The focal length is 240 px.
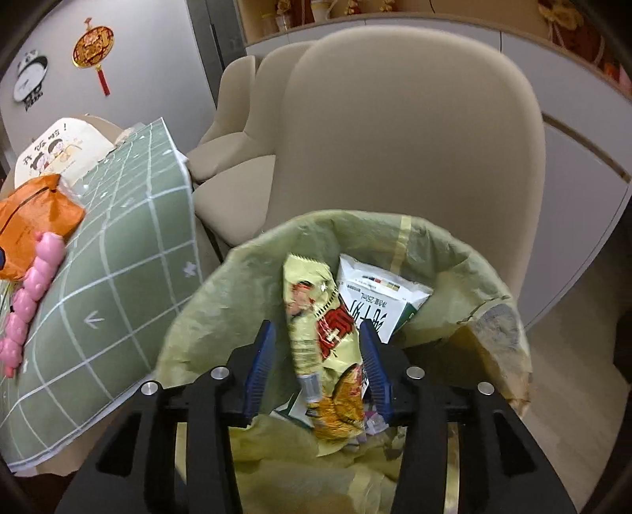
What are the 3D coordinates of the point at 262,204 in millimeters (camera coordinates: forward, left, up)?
(693, 158, 181)

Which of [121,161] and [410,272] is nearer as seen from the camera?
[410,272]

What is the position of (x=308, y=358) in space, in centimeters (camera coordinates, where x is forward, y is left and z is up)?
(15.5, 0.5, -6.2)

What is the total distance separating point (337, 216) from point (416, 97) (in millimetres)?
212

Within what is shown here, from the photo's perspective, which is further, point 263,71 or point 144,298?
point 263,71

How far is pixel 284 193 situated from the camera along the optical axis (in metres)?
0.40

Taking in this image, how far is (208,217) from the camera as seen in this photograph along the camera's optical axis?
72.0cm

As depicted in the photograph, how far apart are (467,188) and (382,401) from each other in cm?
29.5

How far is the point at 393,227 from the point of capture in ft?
0.60

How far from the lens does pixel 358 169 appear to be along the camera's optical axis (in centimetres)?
32.7

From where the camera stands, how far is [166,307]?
0.17m

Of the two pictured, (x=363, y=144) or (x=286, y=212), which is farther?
(x=286, y=212)

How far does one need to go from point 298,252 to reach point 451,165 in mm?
229

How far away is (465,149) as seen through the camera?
0.24 meters

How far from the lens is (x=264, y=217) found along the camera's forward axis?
0.65 m

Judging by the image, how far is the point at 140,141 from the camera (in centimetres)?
35.2

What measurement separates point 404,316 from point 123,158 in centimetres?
48.9

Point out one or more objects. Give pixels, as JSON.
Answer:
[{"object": "red hanging ornament", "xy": [94, 45]}]
